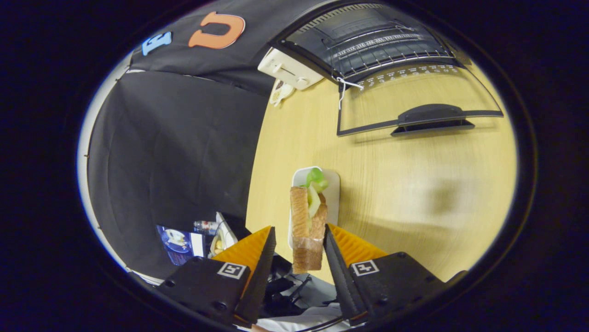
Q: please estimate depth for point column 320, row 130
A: 31.1 cm.
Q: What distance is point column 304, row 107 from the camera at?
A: 37.5 cm.
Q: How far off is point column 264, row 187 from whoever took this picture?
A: 46.8 cm.
